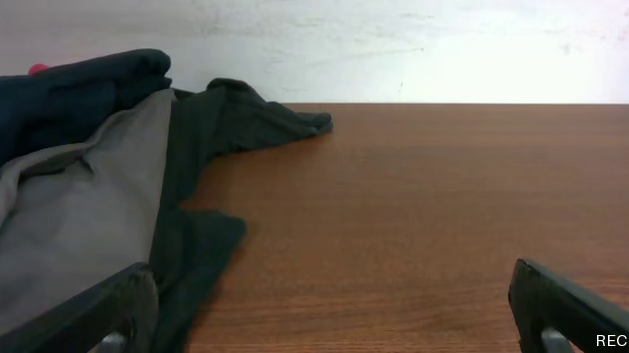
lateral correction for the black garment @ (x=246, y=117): 0.113m left
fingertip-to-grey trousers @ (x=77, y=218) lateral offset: 0.173m left
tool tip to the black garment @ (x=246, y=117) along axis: 0.359m
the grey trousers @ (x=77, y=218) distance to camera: 0.243m
